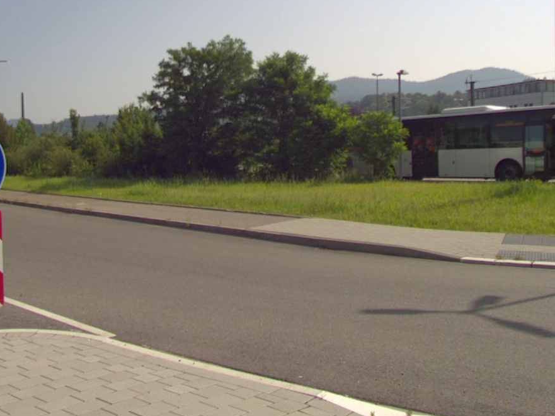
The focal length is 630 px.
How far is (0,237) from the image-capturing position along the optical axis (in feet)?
42.0

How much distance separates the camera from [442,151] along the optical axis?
92.6 feet

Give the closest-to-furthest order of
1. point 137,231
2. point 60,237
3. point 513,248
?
1. point 513,248
2. point 60,237
3. point 137,231

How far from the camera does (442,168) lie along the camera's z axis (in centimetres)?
2835

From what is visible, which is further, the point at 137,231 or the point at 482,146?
the point at 482,146

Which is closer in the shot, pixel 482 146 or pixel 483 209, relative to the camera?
pixel 483 209

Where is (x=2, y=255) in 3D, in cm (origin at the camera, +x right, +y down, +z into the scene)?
(-474, 81, 1042)

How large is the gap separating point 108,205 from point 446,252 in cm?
1201

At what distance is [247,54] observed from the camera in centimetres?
3084

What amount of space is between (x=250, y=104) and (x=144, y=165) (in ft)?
26.8

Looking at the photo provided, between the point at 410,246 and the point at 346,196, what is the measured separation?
7.16m

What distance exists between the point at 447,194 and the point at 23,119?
5891cm

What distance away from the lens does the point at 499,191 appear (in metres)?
17.9

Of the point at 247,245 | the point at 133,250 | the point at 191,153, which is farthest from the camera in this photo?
the point at 191,153

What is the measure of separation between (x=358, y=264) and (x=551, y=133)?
772 inches

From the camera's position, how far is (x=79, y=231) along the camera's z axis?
14131 mm

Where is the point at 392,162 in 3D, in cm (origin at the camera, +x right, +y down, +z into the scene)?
(472, -189, 2707)

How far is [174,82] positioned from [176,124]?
150 inches

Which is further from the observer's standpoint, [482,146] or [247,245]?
[482,146]

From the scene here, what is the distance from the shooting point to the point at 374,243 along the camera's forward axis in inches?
452

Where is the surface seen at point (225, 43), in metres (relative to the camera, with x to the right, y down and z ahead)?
(-2.60, -8.05, 31.12)

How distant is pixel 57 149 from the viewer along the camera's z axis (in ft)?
119

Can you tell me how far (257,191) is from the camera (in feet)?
71.2
